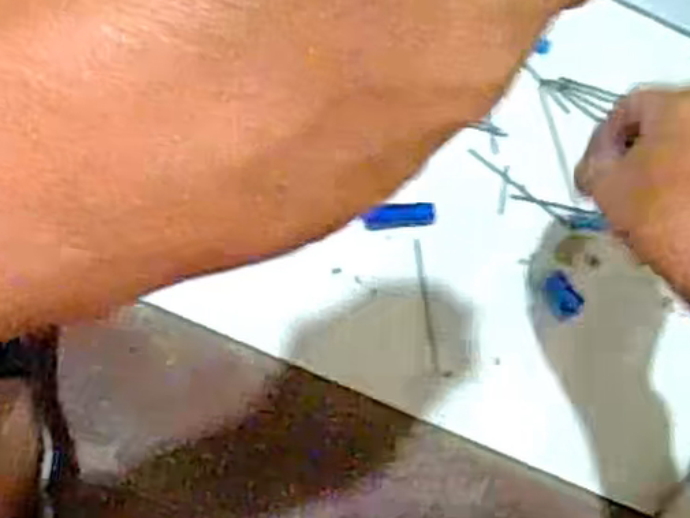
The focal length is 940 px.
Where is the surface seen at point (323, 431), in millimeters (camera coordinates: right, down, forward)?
(-14, 112, 612)

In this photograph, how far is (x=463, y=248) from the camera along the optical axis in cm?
61.9

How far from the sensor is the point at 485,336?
0.624 metres

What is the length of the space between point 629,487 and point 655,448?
30 millimetres

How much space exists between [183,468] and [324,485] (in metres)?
0.091

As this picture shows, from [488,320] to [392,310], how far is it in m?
0.065

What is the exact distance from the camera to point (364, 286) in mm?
616

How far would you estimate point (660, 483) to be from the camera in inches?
23.85

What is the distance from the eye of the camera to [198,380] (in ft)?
1.982

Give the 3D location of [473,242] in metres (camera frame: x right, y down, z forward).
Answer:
(0.085, -0.011, 0.619)

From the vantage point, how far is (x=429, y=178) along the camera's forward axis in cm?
61.0

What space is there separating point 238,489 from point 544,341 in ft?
0.731

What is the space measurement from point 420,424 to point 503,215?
0.148 m

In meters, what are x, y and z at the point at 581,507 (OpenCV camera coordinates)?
(0.154, 0.162, 0.613)

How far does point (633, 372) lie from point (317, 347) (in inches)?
8.20

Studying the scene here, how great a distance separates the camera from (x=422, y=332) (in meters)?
0.620

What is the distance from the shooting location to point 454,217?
0.615 m

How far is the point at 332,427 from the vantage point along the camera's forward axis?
0.612 metres
